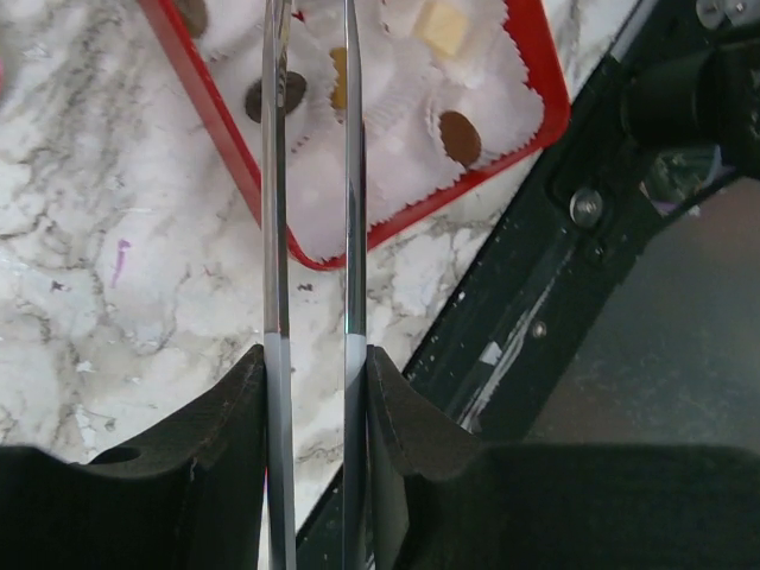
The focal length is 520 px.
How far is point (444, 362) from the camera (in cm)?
36.9
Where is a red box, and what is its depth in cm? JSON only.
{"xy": [525, 26], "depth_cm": 29.1}
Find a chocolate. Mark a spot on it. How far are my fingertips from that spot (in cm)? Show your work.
Where the fingertips would meet: at (318, 356), depth: about 14.9 cm
Chocolate: at (458, 135), depth: about 30.5 cm
Forward = object depth - fingertip depth = 30.5 - 14.9 = 15.6 cm
Right of the fingertips: about 7.6 cm
Down from the fingertips: about -11.1 cm
Total distance = sqrt(forward^2 + right^2 + down^2) = sqrt(15.6^2 + 7.6^2 + (-11.1)^2) = 20.6 cm
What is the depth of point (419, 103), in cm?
29.8
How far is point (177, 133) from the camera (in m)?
0.28
